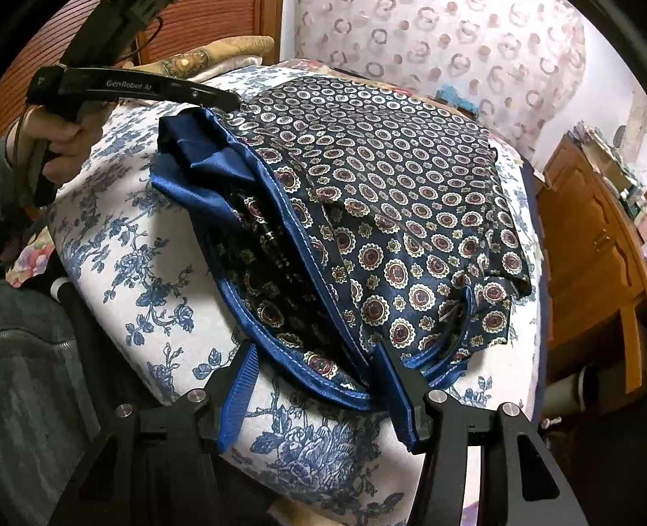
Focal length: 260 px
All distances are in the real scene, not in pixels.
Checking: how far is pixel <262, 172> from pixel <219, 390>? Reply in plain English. distance from pixel <262, 172> to pixel <219, 390> is roughly 9.7 cm
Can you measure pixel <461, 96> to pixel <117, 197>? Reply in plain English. A straight line from pixel <461, 96> to pixel <117, 197> would be 211.3 cm long.
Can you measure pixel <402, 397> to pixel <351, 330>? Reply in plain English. As the crow flies, pixel <402, 397> to pixel <351, 330> is 4.3 cm.
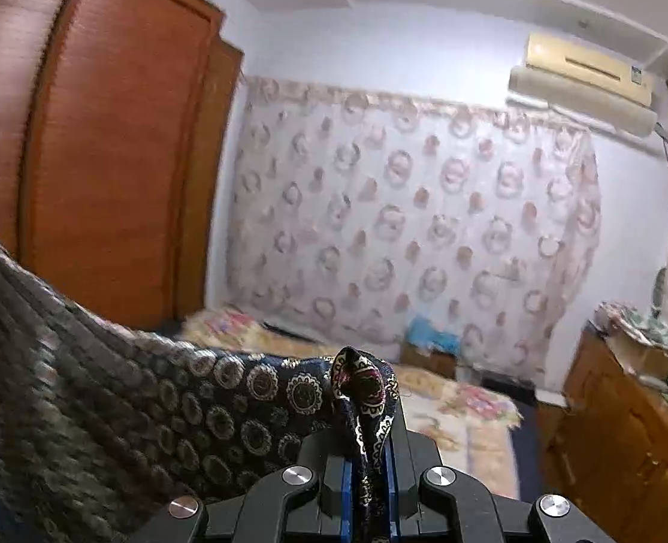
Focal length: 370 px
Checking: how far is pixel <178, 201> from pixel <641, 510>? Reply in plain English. distance from pixel <178, 201> to pixel <641, 510> is roughly 208.9 cm
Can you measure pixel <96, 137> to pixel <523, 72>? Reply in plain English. A straight line from pixel <96, 137> to pixel <523, 72> would be 196.6 cm long.
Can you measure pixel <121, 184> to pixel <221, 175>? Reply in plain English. As the crow flies, pixel <121, 184> to pixel <221, 175> is 131.0 cm.
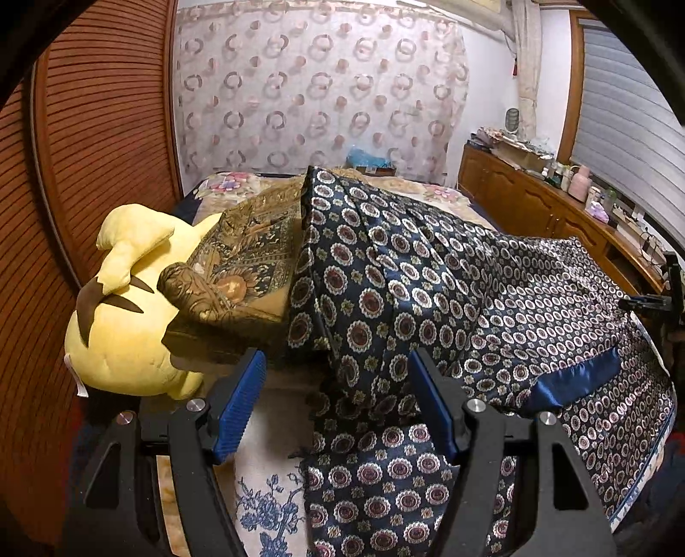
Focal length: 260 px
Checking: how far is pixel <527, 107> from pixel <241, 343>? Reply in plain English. distance from pixel <527, 107> to pixel <241, 343> is roughly 242.9 cm
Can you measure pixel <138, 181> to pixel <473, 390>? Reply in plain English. A straight line from pixel <138, 181> to pixel <473, 390> would be 99.3 cm long.
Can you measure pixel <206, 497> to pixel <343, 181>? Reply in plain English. As the crow flies, pixel <206, 497> to pixel <343, 181> is 20.3 cm.
